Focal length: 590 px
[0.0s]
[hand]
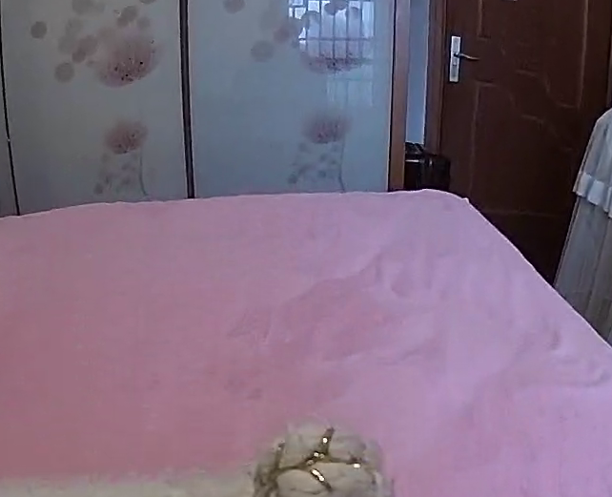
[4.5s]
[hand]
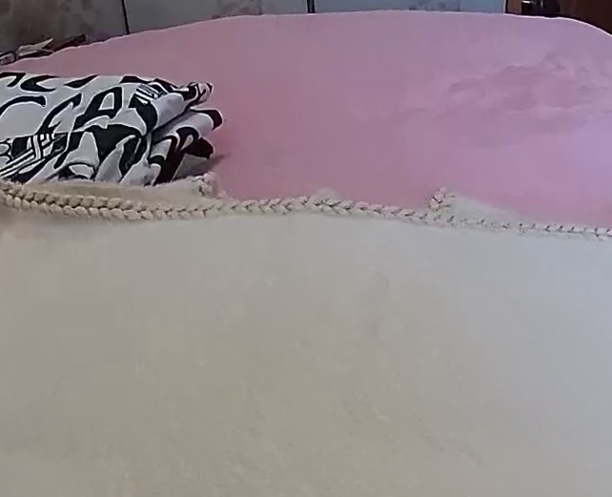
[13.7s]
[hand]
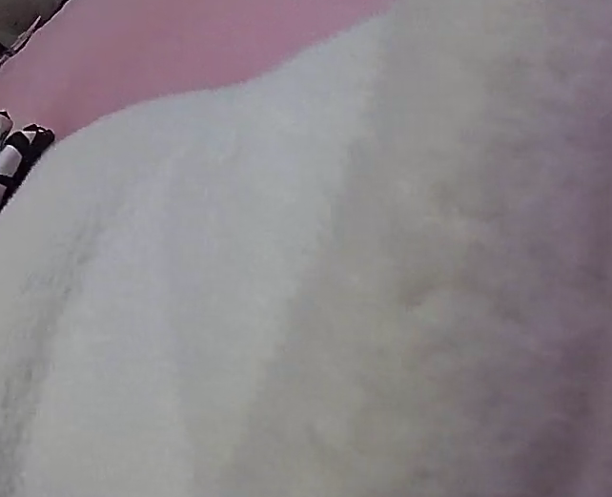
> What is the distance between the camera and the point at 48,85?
0.78 meters
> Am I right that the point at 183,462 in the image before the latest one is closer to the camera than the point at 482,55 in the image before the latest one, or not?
yes
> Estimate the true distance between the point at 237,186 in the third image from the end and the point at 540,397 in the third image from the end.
1.70 meters
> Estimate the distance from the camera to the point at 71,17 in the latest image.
1.11 meters
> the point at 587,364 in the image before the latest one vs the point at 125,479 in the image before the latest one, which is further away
the point at 587,364 in the image before the latest one
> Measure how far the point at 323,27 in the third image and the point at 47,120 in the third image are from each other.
0.45 meters
